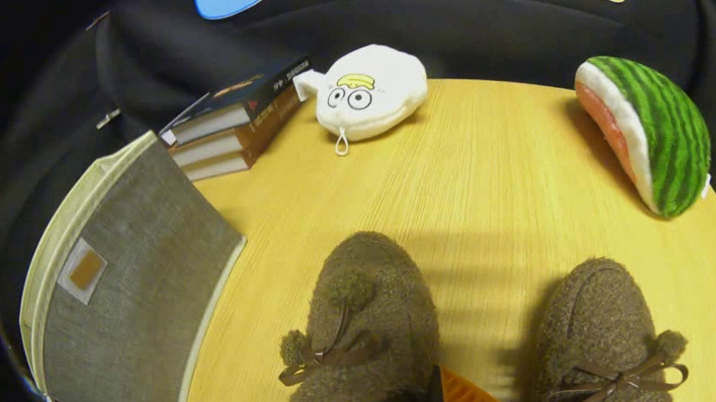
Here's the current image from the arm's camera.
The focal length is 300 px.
The camera sees the spot at pixel (329,127) at a depth of 0.387 meters.
The depth of the spot at pixel (644,398) is 0.057 meters.
From the lens, the spot at pixel (522,311) is about 0.180 meters away.
Seen from the camera, the spot at pixel (332,341) lies at a depth of 0.127 meters.
Measured in 3D, the distance from the spot at pixel (585,356) to the spot at pixel (473,50) is 0.678 meters.
The estimated depth of the spot at pixel (473,50) from the camera is 0.554 meters.
